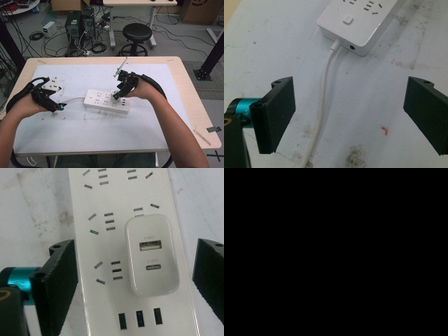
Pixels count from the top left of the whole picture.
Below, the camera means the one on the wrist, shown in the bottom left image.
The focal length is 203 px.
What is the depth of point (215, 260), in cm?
9.4
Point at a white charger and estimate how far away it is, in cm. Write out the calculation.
Position in the image: (151, 255)
Edges: (145, 215), (157, 295)
Size in the image = √((157 − 145)² + (295 − 215)²) = 81 px
Physical size ≈ 4.6 cm
Depth = focal length × physical size / size in the image = 203 × 4.6 / 81 = 11.5 cm
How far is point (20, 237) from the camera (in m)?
0.207
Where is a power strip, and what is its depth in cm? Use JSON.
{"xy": [109, 196], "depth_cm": 17.2}
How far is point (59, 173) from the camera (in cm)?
21.2
